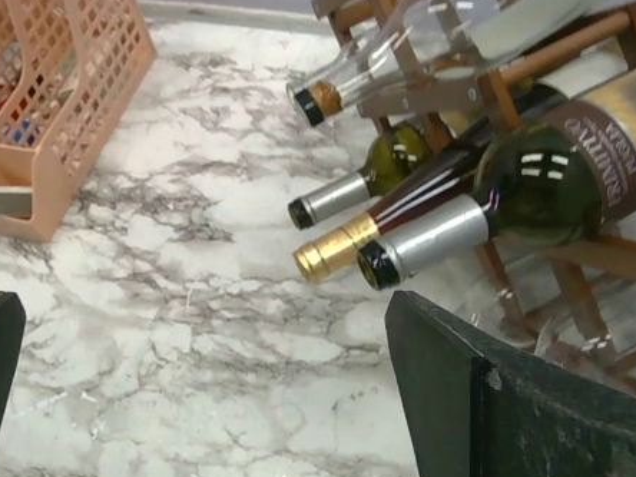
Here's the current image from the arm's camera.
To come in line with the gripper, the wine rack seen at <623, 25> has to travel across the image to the left.
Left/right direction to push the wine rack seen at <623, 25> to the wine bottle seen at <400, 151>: left.
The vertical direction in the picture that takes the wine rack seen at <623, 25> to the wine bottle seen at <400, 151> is down.
